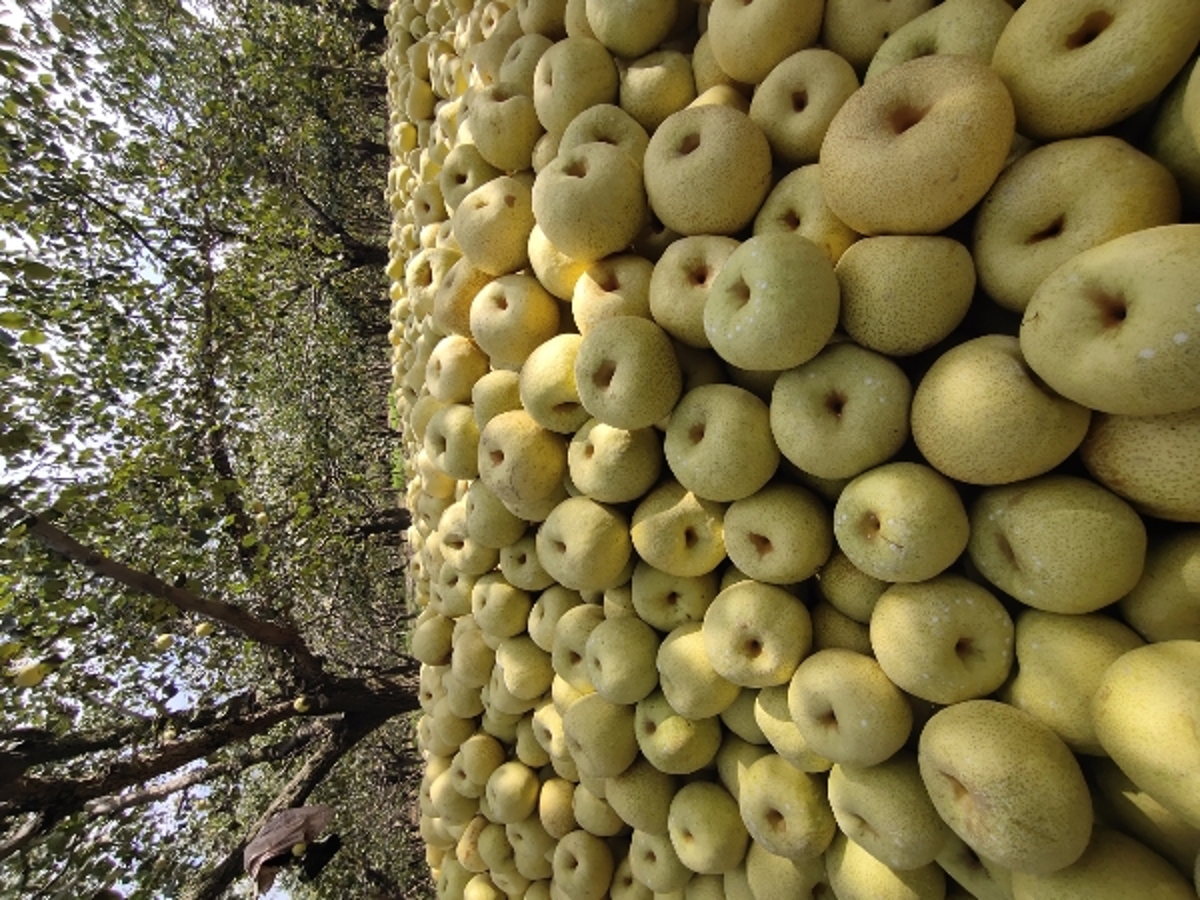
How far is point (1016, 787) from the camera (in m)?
0.364
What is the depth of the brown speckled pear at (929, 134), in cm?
39.2
